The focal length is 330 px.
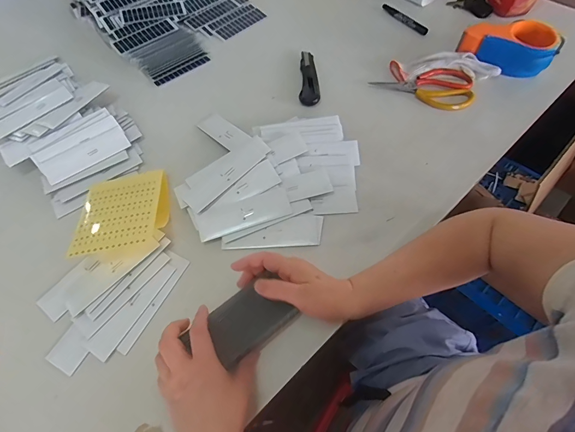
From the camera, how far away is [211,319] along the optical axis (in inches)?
15.08

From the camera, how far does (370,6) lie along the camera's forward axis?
2.436 ft

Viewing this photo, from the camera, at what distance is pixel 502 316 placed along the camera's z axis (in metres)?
0.762

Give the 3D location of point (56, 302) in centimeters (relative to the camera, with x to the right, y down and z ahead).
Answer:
(-30.8, 11.6, 44.0)

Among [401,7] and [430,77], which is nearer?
[430,77]

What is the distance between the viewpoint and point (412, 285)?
37.6 cm

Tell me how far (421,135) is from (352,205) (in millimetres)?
184

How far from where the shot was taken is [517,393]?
0.244 meters

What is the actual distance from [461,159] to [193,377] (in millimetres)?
504

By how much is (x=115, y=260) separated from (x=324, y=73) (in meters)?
0.492

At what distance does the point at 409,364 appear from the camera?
54.1 centimetres

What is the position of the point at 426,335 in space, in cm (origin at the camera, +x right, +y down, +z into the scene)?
(23.5, 20.3, 56.0)

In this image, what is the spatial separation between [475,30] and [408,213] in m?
0.369

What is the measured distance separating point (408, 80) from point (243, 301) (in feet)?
1.630

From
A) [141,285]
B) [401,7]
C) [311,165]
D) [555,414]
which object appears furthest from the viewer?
[401,7]

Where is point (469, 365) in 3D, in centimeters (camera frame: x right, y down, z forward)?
(16.5, 13.6, 30.0)

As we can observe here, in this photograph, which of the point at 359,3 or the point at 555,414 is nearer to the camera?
the point at 555,414

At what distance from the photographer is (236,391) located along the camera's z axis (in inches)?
13.16

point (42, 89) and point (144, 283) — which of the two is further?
point (42, 89)

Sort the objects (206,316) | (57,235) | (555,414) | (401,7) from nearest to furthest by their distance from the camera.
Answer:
(555,414)
(206,316)
(57,235)
(401,7)

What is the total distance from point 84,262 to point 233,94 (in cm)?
41.2

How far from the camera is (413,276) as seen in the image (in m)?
0.372

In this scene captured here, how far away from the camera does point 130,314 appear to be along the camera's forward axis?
1.401 ft
